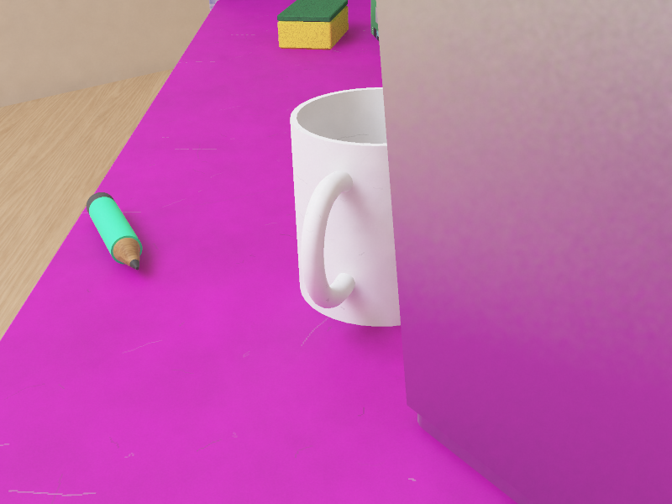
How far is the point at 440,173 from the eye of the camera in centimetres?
26.2

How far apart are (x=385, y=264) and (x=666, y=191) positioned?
204 millimetres

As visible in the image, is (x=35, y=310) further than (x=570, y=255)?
Yes

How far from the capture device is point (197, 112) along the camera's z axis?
703 millimetres

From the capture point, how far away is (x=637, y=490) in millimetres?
242

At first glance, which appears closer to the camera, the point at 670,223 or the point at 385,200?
the point at 670,223

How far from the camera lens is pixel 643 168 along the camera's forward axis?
0.645 feet

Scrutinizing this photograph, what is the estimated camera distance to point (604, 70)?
0.640ft

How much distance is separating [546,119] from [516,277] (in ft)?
0.177

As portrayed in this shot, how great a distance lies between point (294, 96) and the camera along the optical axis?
0.736 m

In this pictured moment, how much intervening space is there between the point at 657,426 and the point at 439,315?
88mm

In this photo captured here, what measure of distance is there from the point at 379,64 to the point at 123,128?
2653 millimetres

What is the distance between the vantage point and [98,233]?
506 mm

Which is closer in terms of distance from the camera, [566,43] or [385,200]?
[566,43]

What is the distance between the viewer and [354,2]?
1080 millimetres

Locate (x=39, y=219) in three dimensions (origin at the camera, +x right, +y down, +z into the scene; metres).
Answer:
(-0.910, -0.099, 2.572)

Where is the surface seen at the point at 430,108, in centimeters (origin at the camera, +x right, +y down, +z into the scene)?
(2.9, -4.3, 25.3)
